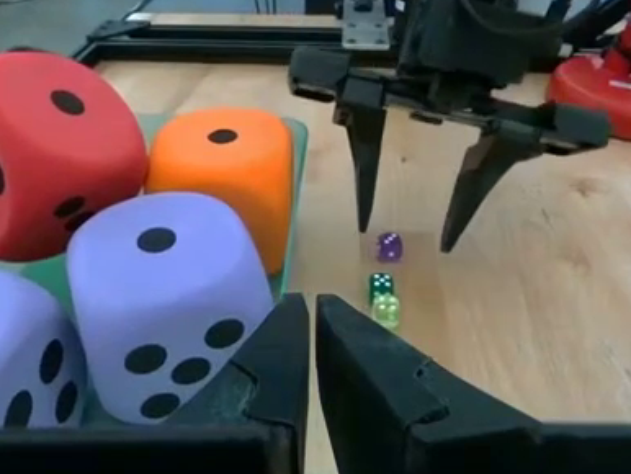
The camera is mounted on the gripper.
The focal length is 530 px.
1. Aligning with the red die at pixel <31, 147>. Lateral correction? Vertical correction? Round it.
left by 11 centimetres / up by 1 centimetre
2. Report fingertip-to-orange die at pixel <223, 165> range. Round it.
about 17 centimetres
3. 6.3 centimetres forward along the gripper axis — would that still leave it short of the red die at pixel <31, 147>? True or false?
true
